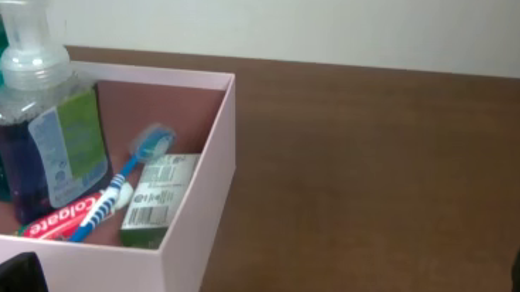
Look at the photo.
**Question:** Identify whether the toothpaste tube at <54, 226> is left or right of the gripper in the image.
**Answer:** left

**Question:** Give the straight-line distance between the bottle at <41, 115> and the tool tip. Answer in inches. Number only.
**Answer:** 10.1

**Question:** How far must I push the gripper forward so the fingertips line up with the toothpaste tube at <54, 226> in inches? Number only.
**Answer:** 7.2

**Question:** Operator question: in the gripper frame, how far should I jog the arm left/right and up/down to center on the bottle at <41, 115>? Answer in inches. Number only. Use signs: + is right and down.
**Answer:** -5.9, 2.3

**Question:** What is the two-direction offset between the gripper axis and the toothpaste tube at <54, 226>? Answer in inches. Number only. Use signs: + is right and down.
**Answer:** -5.9, 5.3

